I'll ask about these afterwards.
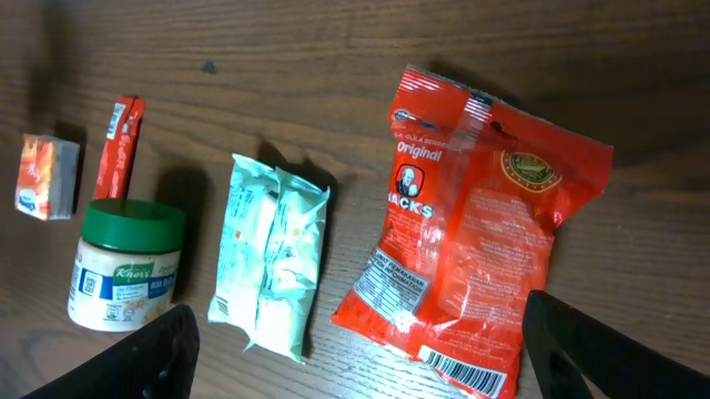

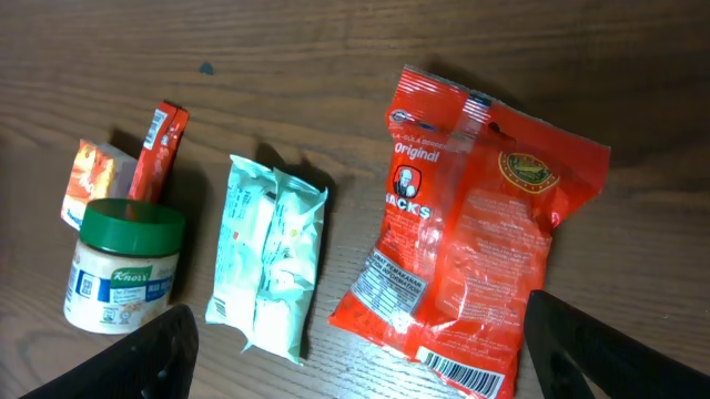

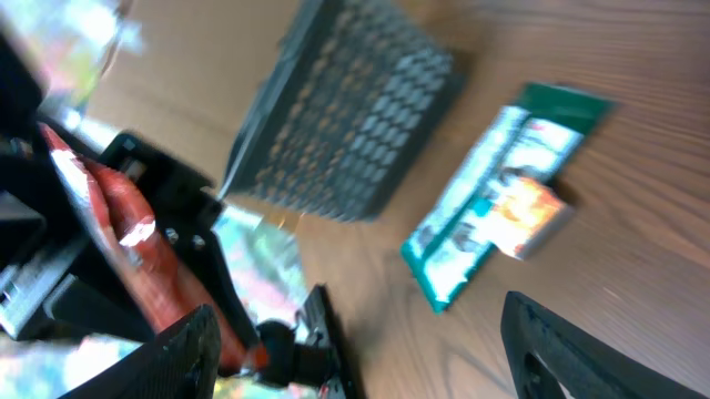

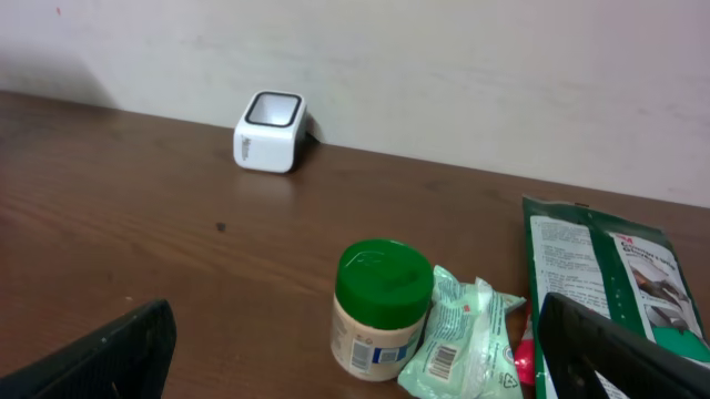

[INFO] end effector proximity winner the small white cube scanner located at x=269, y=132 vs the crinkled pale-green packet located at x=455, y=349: the crinkled pale-green packet
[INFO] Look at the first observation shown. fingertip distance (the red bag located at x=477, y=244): 96mm
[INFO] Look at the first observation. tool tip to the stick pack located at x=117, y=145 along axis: 238mm
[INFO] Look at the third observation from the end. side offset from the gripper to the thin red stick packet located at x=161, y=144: 157mm to the left
